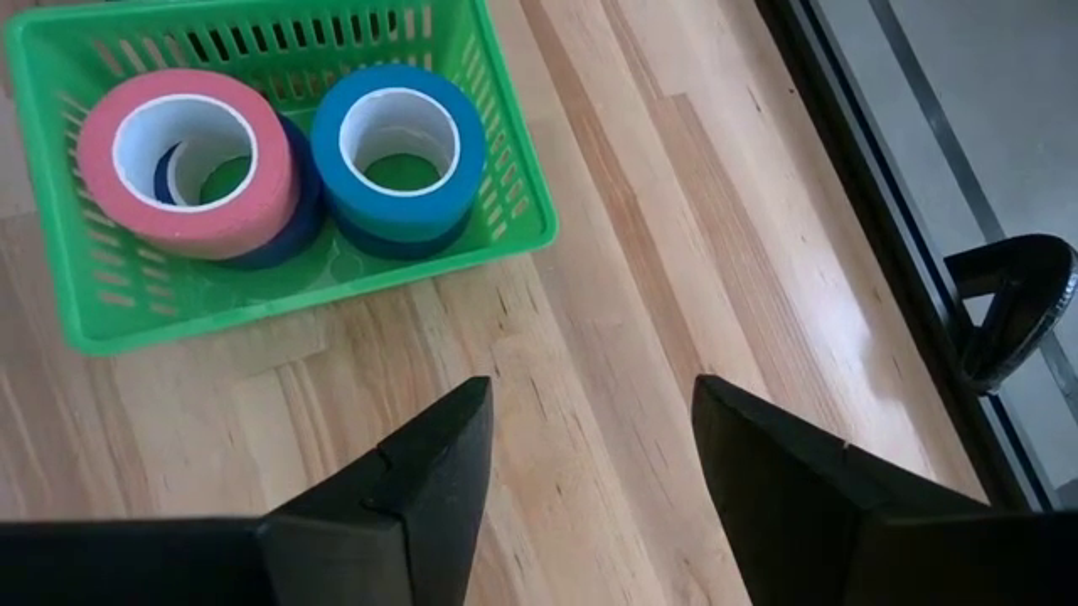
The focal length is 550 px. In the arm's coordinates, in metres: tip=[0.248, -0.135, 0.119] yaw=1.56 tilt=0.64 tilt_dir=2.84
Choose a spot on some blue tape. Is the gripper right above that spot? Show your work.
Blue tape: pixel (400, 143)
Spot straight below the gripper: (509, 423)
Gap right in the image ≈ -0.052 m
Gap up in the image ≈ 0.113 m
Image right, in the arm's axes = (cos(yaw), sin(yaw)) = (cos(1.56), sin(1.56)) = (0.011, 1.000)
Image up, in the arm's axes = (-sin(yaw), cos(yaw)) = (-1.000, 0.011)
Move = gap right × image right + gap up × image up = -0.052 × (0.011, 1.000) + 0.113 × (-1.000, 0.011) = (-0.114, -0.051) m
Goal = tip + move = (0.248, -0.135) + (-0.114, -0.051) = (0.134, -0.186) m
Distance to move = √((-0.114)² + (-0.051)²) = 0.125 m
Lined up (within 0.02 m)? 0.125 ≥ 0.02, so no
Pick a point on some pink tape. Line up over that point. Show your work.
Pink tape: pixel (186, 155)
Spot straight below the gripper: (509, 423)
Gap right in the image ≈ -0.127 m
Gap up in the image ≈ 0.094 m
Image right, in the arm's axes = (cos(yaw), sin(yaw)) = (cos(1.56), sin(1.56)) = (0.011, 1.000)
Image up, in the arm's axes = (-sin(yaw), cos(yaw)) = (-1.000, 0.011)
Move = gap right × image right + gap up × image up = -0.127 × (0.011, 1.000) + 0.094 × (-1.000, 0.011) = (-0.095, -0.126) m
Goal = tip + move = (0.248, -0.135) + (-0.095, -0.126) = (0.153, -0.261) m
Distance to move = √((-0.095)² + (-0.126)²) = 0.158 m
Lined up to begin with (within 0.02 m)? 0.158 ≥ 0.02, so no
